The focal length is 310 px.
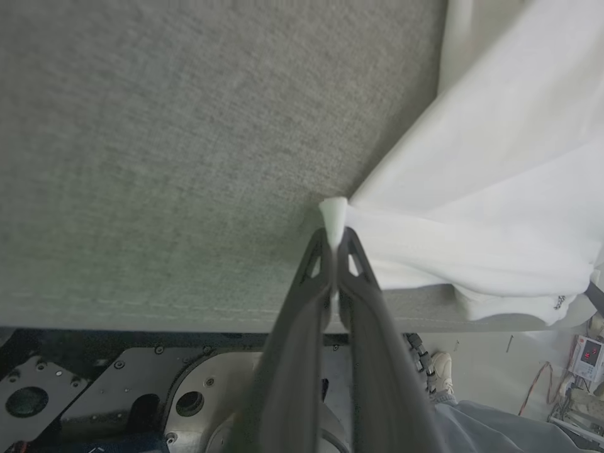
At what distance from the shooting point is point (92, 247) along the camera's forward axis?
8.9 centimetres

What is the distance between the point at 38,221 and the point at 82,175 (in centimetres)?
1.6

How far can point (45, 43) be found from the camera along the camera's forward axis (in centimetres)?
6.9

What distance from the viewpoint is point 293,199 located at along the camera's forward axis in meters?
0.114

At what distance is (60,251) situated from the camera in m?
0.086

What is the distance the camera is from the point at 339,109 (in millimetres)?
111

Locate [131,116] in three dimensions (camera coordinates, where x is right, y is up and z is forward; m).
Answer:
(-0.044, 0.028, 0.081)

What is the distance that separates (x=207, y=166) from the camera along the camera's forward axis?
95mm

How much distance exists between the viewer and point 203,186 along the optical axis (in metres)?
0.096

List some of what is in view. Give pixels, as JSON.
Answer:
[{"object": "small meter", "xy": [588, 355]}, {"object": "garment", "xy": [525, 156]}]

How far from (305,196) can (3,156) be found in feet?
0.271

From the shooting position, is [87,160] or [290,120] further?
[290,120]

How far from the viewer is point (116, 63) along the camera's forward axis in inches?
2.99

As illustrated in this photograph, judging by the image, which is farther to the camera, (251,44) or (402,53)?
(402,53)

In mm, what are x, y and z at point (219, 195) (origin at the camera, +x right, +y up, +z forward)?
(-26, 10, 100)

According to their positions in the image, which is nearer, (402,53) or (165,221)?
(165,221)

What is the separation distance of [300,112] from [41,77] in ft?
0.220

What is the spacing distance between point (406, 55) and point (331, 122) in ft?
0.148
